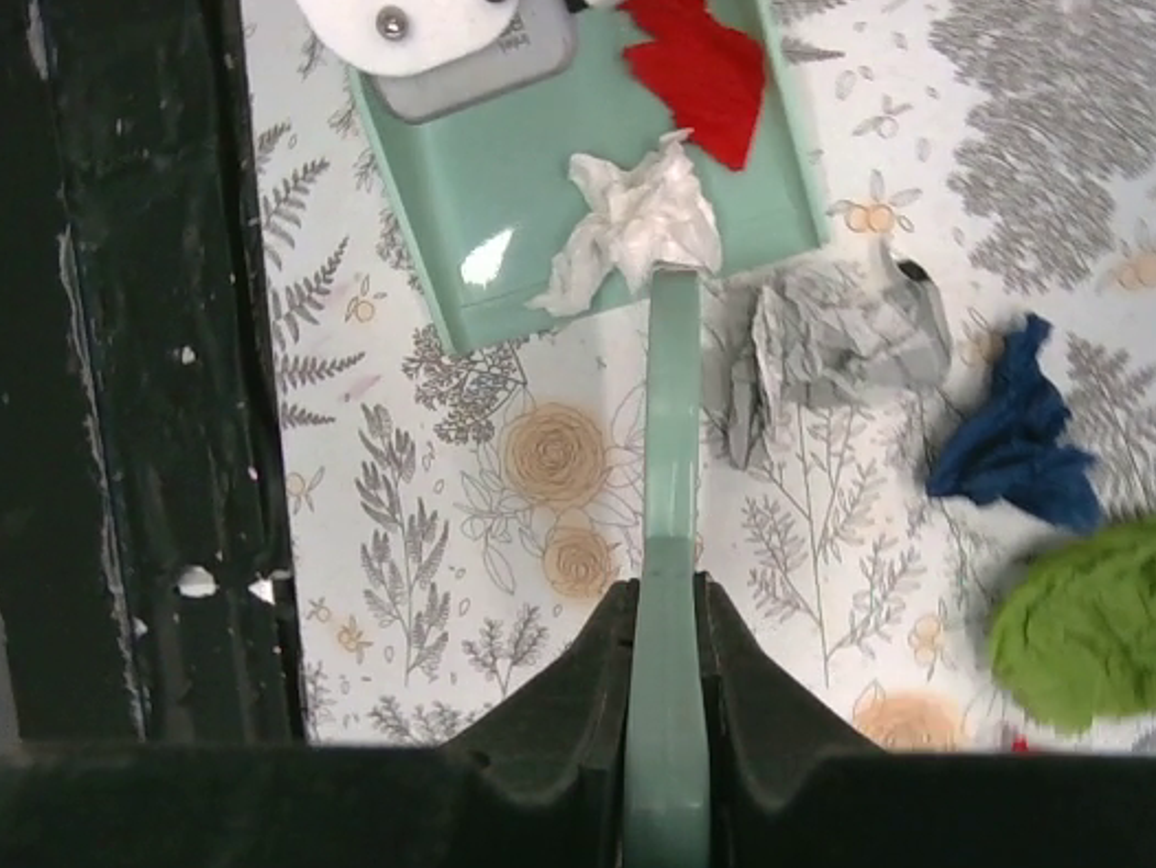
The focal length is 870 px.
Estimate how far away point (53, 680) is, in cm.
35.3
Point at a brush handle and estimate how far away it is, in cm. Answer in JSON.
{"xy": [669, 611], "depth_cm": 11.2}
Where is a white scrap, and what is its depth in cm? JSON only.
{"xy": [634, 216], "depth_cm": 28.3}
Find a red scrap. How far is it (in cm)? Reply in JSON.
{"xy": [699, 62], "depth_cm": 29.5}
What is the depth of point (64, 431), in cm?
34.1
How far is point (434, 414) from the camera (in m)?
0.328
